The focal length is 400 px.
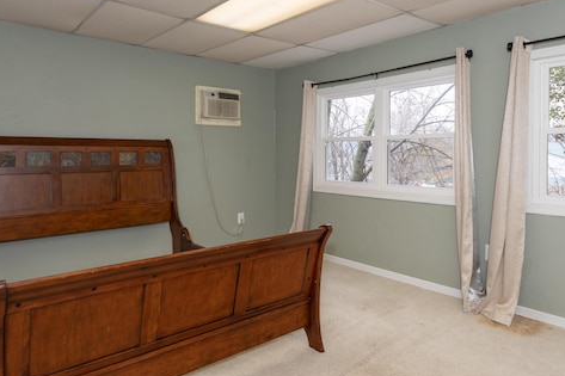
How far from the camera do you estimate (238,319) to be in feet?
7.31

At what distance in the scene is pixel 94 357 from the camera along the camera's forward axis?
1.77 metres

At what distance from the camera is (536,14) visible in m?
2.93

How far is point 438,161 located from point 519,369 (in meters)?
1.93

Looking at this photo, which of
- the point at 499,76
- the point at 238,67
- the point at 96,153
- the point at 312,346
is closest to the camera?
the point at 312,346

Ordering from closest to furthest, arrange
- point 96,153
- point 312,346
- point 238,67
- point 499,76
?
point 312,346 < point 499,76 < point 96,153 < point 238,67

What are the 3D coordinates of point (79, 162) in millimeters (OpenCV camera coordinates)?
(-1859, -231, 3739)

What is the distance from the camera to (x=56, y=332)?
1.65 metres

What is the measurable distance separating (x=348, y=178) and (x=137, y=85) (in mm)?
2528

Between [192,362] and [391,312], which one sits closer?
[192,362]

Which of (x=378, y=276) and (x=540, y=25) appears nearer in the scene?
(x=540, y=25)

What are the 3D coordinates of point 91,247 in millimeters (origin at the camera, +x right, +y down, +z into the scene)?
(-1872, 587, 3996)

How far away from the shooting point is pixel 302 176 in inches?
190

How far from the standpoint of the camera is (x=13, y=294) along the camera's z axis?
1466 mm

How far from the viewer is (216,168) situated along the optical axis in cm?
486

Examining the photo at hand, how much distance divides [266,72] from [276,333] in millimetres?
3786

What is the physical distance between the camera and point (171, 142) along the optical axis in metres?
4.44

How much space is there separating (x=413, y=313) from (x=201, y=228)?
262 cm

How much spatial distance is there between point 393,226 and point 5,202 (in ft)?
11.5

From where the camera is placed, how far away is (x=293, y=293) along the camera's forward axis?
252 centimetres

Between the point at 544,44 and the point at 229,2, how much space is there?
2.39 metres

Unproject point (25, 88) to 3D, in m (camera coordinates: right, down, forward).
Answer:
(-2.28, -0.88, 3.65)

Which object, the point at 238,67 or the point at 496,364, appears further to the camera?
the point at 238,67
